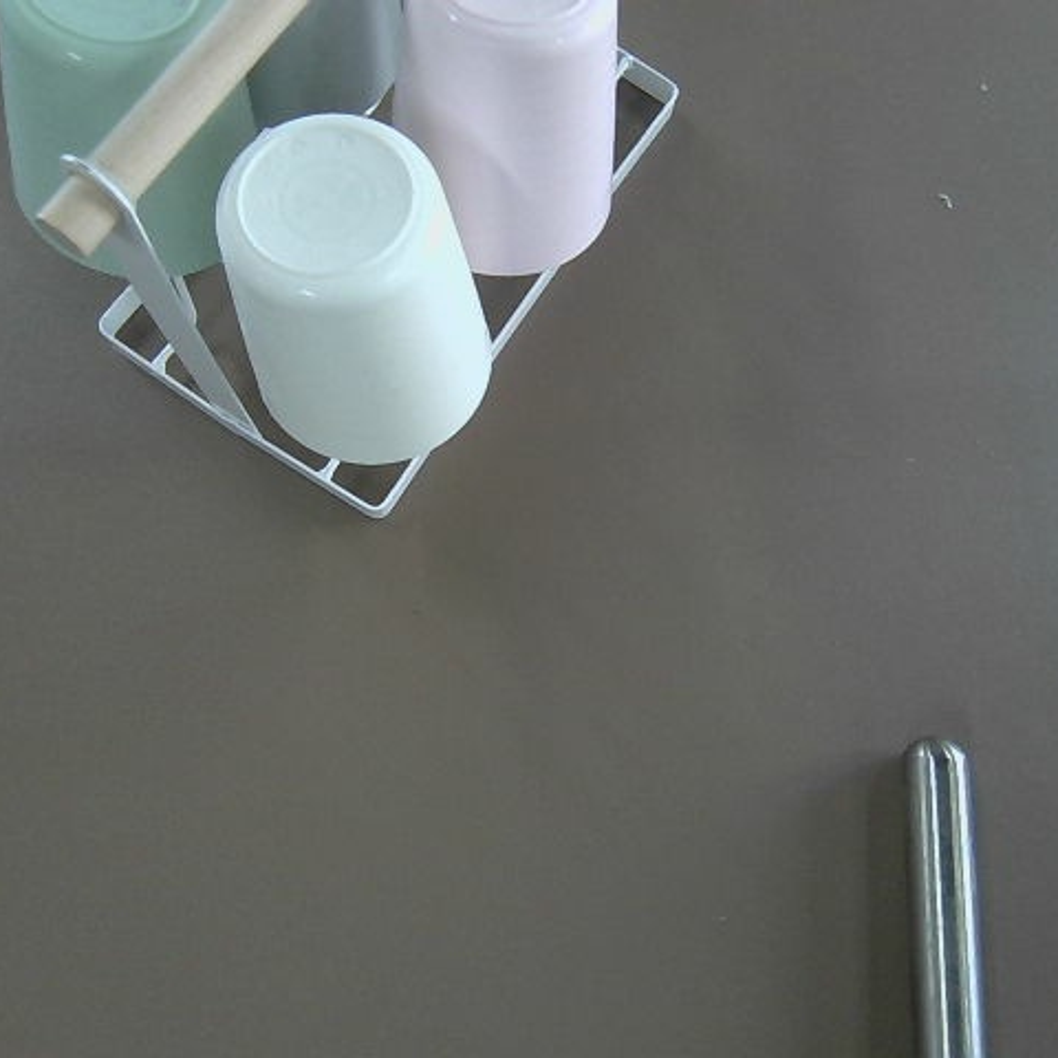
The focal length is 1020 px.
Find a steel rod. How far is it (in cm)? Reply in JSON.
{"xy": [944, 884], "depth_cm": 37.6}
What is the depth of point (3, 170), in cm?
42.0
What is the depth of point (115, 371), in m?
0.405
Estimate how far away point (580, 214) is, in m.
0.324
